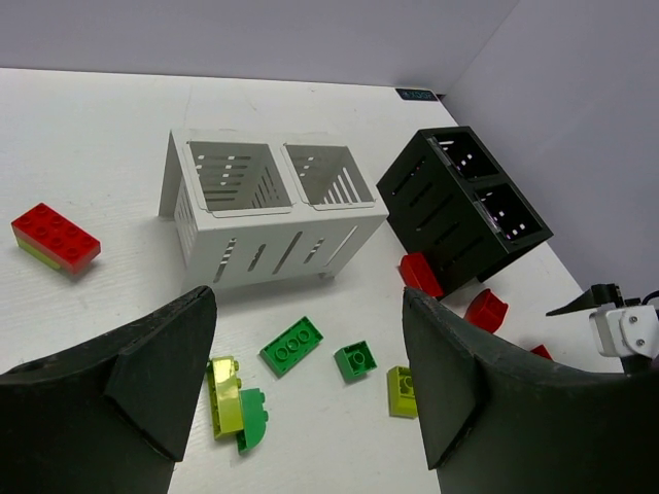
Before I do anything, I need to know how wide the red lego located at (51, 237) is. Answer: Approximately 41 mm
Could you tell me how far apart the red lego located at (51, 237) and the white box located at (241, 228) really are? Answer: Approximately 173 mm
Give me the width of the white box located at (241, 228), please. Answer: Approximately 146 mm
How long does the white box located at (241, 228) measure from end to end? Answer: Approximately 235 mm
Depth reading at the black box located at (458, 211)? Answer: Approximately 485 mm
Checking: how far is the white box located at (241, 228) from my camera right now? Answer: Approximately 323 mm
